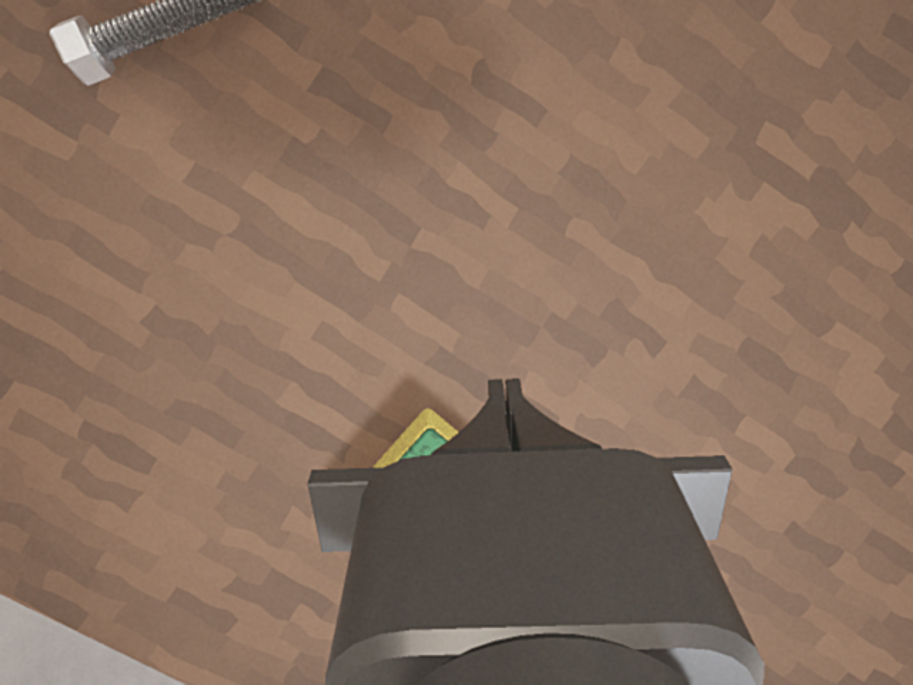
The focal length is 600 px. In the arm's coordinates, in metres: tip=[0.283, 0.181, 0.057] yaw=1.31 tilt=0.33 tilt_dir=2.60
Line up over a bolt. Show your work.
Bolt: at (130, 33)
Where the gripper would land: (463, 332)
Offset right in the image ≈ -0.150 m
Offset up in the image ≈ 0.149 m
Image right, in the arm's axes = (cos(yaw), sin(yaw)) = (cos(1.31), sin(1.31)) = (0.258, 0.966)
Image up, in the arm's axes = (-sin(yaw), cos(yaw)) = (-0.966, 0.258)
Move = offset right × image right + offset up × image up = -0.150 × (0.258, 0.966) + 0.149 × (-0.966, 0.258) = (-0.183, -0.106) m
Goal = tip + move = (0.283, 0.181) + (-0.183, -0.106) = (0.100, 0.075) m
Length of the move = √((-0.183)² + (-0.106)²) = 0.211 m
Lined up before the move (within 0.02 m)? 0.211 ≥ 0.02, so no
